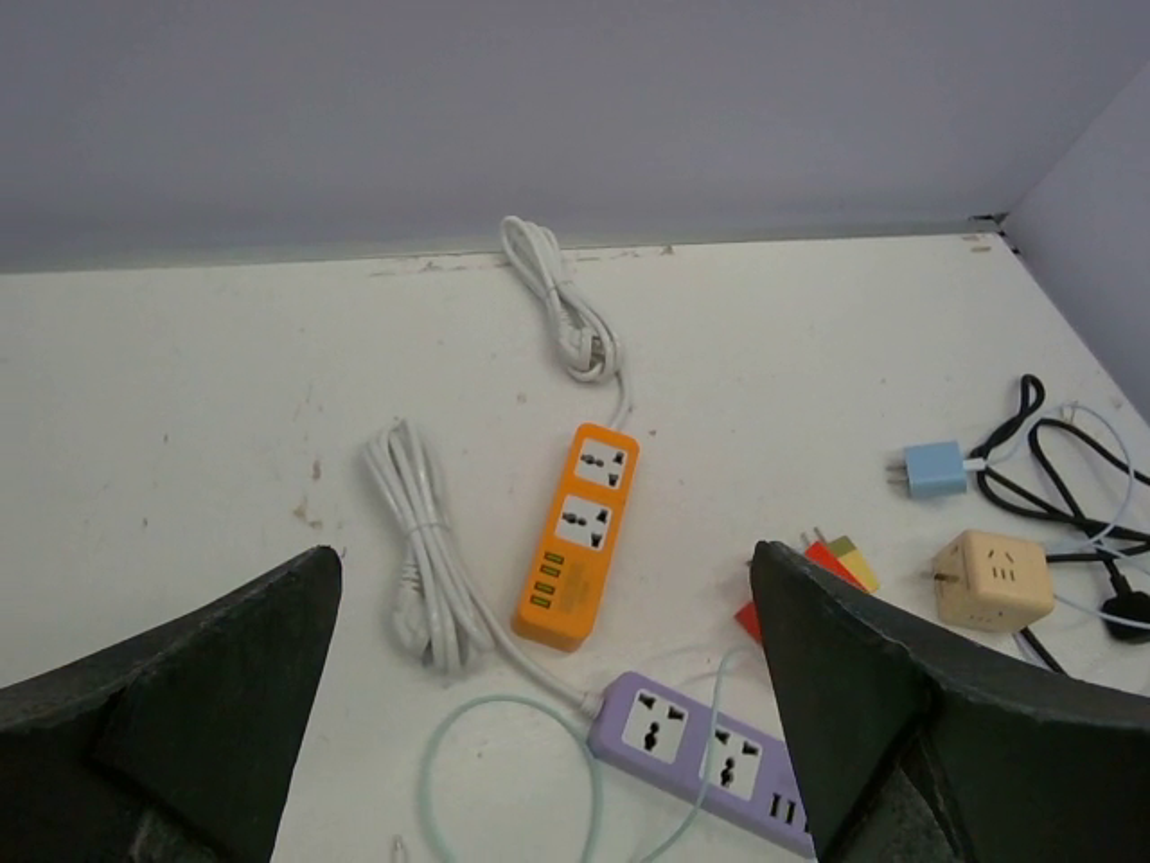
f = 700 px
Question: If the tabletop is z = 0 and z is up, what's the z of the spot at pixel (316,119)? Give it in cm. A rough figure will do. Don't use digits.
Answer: Eleven centimetres

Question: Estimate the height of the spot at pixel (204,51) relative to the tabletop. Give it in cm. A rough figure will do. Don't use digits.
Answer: Sixteen centimetres

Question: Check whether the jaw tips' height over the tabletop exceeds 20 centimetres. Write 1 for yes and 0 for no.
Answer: 1

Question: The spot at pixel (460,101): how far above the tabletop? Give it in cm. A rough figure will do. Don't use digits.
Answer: Twelve centimetres

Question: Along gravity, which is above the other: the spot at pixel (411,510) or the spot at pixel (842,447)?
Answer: The spot at pixel (411,510)

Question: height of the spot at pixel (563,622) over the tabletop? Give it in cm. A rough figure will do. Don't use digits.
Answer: Three centimetres

